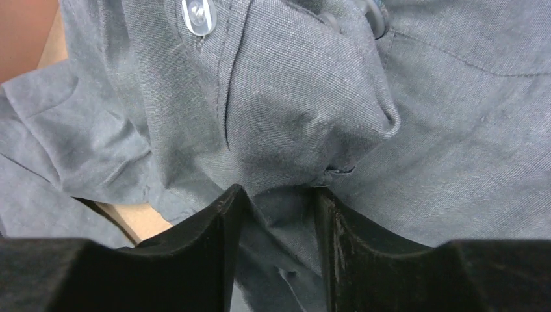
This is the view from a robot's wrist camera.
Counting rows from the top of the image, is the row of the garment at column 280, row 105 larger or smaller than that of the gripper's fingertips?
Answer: smaller
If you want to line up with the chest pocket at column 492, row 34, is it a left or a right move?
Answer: right
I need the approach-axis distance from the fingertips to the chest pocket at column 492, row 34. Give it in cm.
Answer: about 3 cm
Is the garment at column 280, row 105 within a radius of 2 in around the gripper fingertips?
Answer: no
